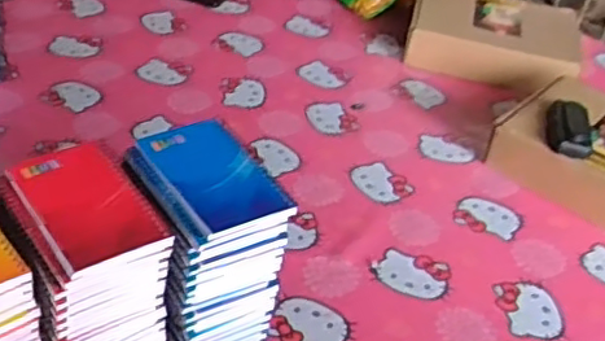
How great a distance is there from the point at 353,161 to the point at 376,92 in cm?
19.3

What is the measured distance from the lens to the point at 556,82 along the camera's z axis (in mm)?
1188

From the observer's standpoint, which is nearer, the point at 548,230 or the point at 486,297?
the point at 486,297

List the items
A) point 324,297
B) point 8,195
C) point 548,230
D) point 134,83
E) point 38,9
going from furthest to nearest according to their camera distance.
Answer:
1. point 38,9
2. point 134,83
3. point 548,230
4. point 324,297
5. point 8,195

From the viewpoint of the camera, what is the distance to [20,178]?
0.566 metres

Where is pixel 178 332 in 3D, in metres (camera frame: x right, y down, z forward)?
(-0.106, 0.136, 0.634)

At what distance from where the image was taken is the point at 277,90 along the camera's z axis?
118.7cm

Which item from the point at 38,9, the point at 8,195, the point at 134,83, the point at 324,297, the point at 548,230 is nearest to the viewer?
the point at 8,195

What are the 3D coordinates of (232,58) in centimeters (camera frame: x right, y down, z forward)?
(-11.8, -18.6, 124.8)

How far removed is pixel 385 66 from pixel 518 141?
291 millimetres

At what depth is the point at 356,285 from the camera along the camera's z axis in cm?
87.5

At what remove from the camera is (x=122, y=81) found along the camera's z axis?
114.1 cm

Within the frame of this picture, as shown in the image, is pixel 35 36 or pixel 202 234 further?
pixel 35 36

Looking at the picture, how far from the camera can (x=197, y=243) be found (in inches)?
22.17

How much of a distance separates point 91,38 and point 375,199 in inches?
22.68

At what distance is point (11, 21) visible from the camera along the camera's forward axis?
1242 mm

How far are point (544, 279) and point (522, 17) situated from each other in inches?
22.18

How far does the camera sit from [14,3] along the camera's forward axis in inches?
50.95

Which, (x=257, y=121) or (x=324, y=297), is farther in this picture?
(x=257, y=121)

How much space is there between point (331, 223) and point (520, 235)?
249mm

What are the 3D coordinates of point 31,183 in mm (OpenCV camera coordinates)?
(-209, 10, 563)

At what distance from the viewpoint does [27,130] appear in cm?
100.8

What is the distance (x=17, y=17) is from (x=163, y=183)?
2.661 ft
